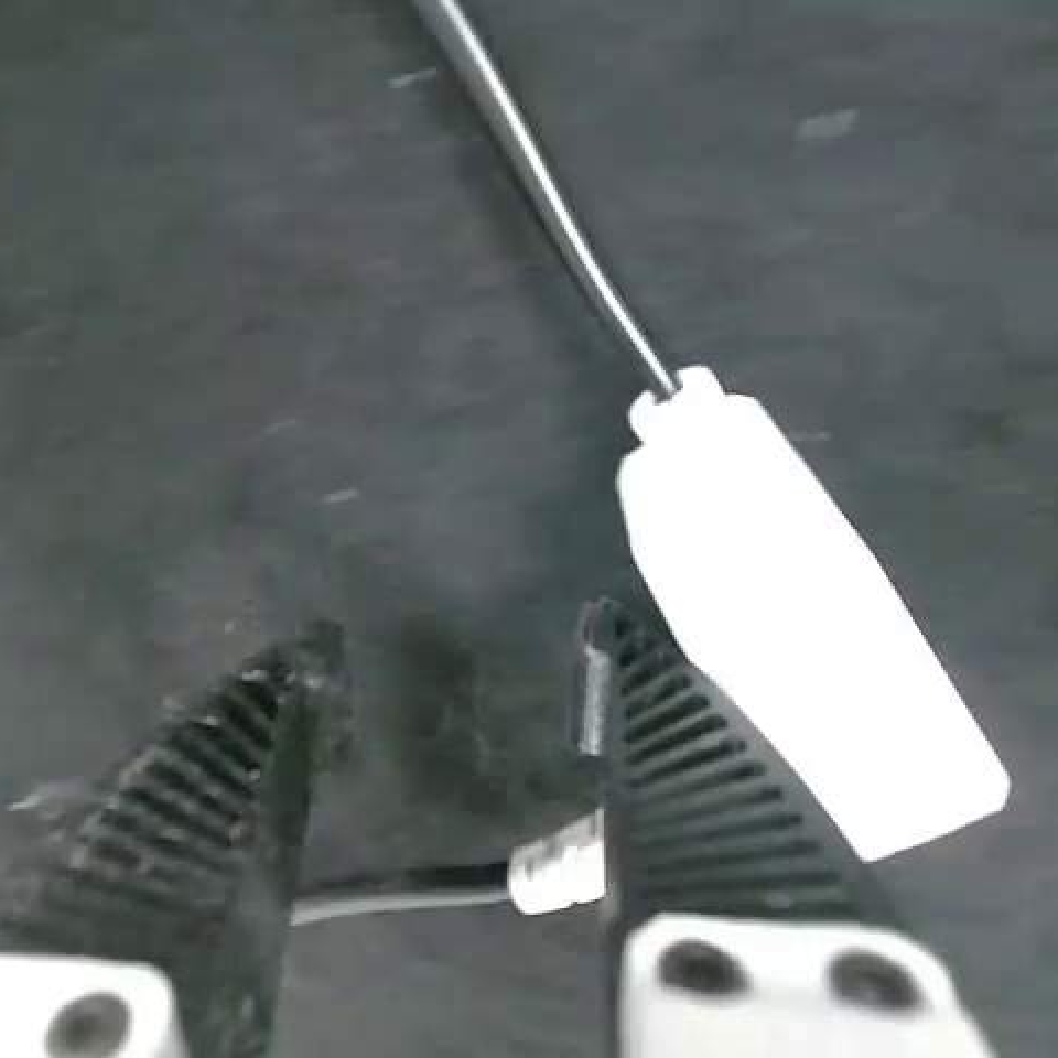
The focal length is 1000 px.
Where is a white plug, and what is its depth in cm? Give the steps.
Location: (812, 638)
Opposite edges: (641, 397), (936, 838)
Apparent size = √((936 - 641)² + (838 - 397)²) = 531 px
Actual size ≈ 6.3 cm
Distance from the camera = focal length · actual size / apparent size = 1000 · 6.3 / 531 = 11.9 cm
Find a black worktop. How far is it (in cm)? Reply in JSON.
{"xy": [20, 289], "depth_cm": 12.9}
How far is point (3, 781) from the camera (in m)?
0.17
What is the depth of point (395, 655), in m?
0.15
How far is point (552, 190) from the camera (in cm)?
11.3
